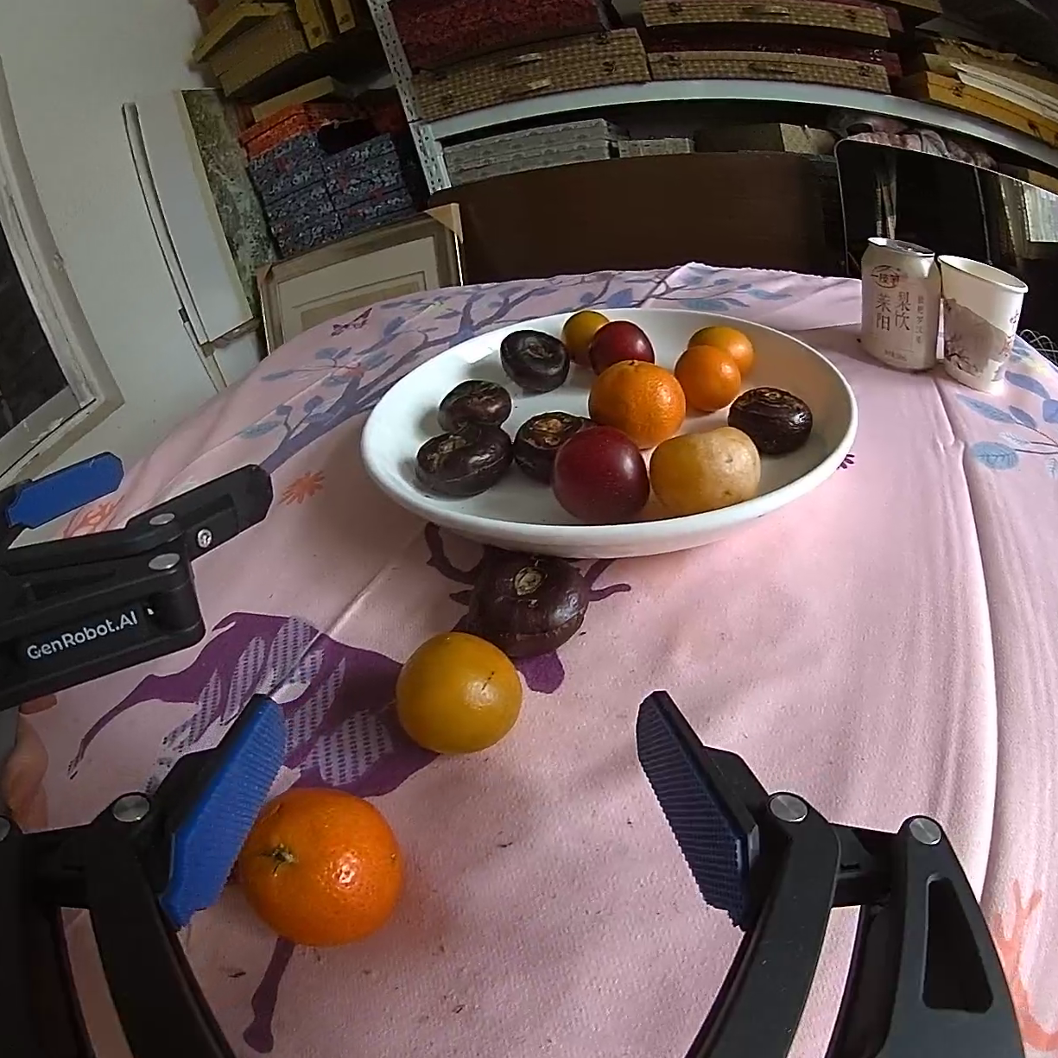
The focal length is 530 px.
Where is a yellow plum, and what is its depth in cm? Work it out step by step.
Position in the image: (458, 693)
Edges: (411, 654), (504, 738)
Size in pixels = √((504 − 411)² + (738 − 654)²) = 125 px
True size ≈ 3.6 cm
Depth = focal length × true size ÷ size in pixels = 530 × 3.6 ÷ 125 = 15.3 cm
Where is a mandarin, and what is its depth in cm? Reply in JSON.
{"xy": [322, 865], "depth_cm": 10.6}
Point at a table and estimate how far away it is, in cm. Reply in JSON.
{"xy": [892, 662], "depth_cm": 13.2}
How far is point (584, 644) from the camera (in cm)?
18.0
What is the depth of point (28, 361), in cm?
94.4
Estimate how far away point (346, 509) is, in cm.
28.4
